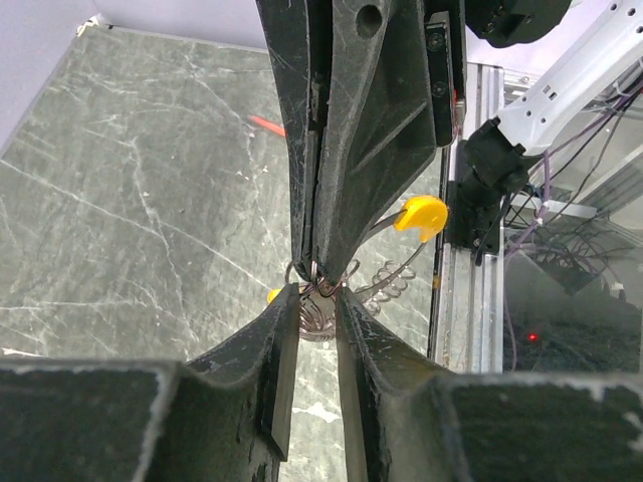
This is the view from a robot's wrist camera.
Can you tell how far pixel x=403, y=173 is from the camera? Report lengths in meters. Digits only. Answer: 0.156
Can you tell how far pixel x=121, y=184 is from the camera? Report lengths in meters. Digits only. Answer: 0.613
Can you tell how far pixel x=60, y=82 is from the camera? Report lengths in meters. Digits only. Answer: 0.696
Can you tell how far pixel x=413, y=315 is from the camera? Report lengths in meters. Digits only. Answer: 0.539
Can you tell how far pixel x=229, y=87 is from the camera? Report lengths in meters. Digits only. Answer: 0.701
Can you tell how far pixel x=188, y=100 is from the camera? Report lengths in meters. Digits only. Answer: 0.686
